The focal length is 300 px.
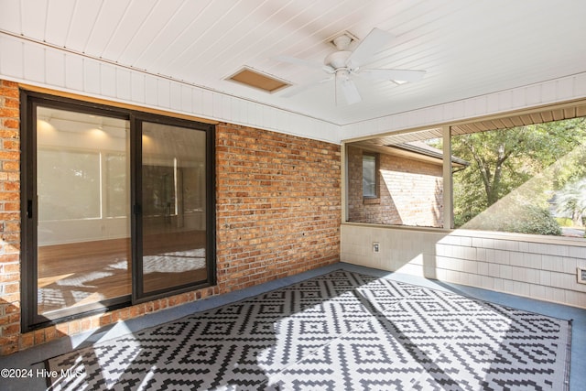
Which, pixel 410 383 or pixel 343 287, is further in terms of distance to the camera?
pixel 343 287

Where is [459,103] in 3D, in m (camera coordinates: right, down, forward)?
(2.44, -1.36, 4.41)

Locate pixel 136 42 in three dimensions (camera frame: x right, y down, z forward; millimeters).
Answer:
(-1412, -1383, 2711)

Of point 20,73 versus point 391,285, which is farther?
point 391,285

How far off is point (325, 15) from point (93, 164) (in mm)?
5860

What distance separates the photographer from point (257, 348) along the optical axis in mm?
2621

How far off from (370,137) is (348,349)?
393 cm

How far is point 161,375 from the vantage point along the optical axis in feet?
7.33

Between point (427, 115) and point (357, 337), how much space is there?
141 inches

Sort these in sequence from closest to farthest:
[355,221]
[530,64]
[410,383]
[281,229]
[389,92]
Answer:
1. [410,383]
2. [530,64]
3. [389,92]
4. [281,229]
5. [355,221]

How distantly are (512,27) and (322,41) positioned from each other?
1.56 m

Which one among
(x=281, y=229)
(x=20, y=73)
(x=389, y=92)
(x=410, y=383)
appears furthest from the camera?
(x=281, y=229)

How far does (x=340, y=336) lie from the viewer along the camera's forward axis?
9.28ft

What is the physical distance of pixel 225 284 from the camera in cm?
407

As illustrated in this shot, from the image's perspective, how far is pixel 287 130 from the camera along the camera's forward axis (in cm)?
491

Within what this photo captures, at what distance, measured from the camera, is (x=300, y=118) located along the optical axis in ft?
16.8

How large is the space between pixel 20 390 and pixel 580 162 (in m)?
5.80

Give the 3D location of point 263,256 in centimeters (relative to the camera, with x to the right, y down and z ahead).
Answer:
(-45, 93, 454)

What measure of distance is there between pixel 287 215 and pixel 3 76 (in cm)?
361

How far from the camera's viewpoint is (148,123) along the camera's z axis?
3.46 m

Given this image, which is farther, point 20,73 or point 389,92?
point 389,92

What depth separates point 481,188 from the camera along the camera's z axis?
4344 millimetres

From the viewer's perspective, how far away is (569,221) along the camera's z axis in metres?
3.65
